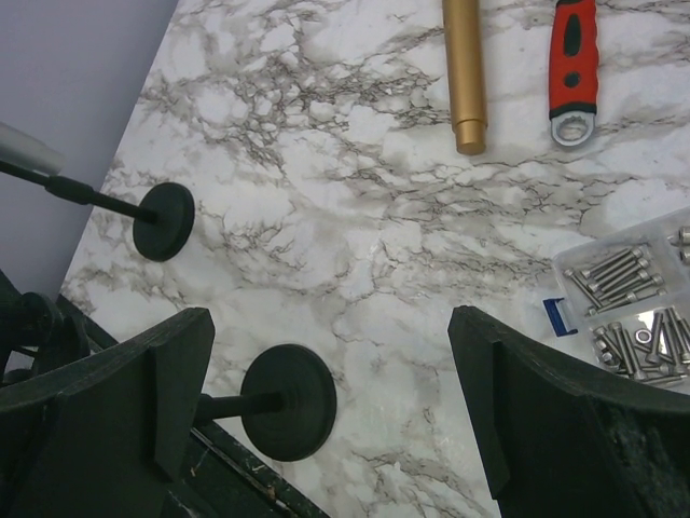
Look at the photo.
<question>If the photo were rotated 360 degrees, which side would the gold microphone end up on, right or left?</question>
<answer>right</answer>
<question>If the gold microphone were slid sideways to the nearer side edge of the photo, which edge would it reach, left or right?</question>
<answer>right</answer>
